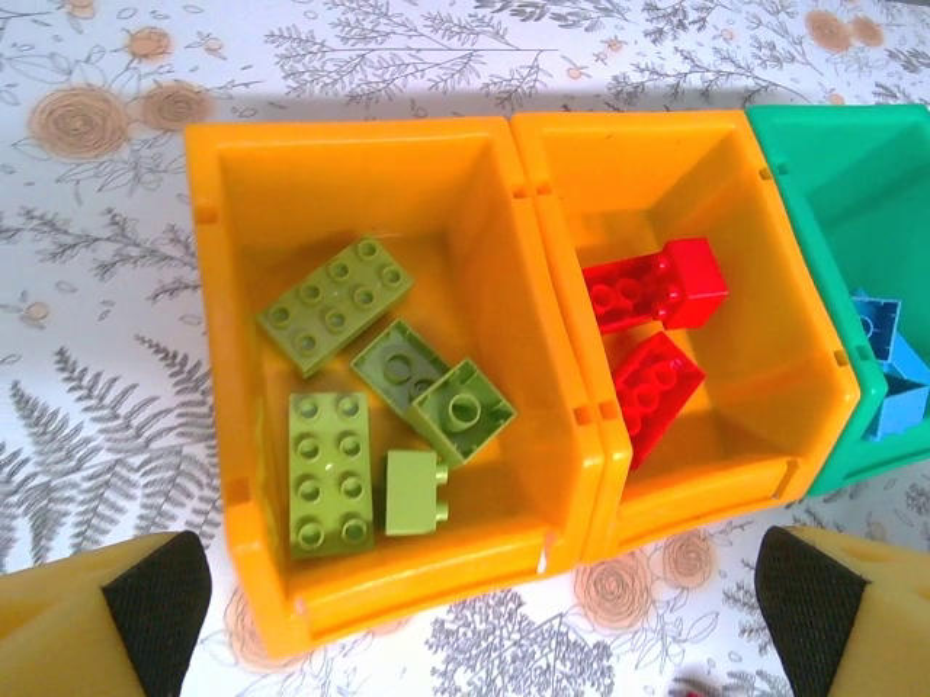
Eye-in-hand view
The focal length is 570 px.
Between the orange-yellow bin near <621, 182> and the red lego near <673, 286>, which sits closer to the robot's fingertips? The red lego.
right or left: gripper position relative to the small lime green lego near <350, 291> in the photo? Right.
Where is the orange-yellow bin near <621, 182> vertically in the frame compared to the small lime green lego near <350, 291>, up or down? Up.
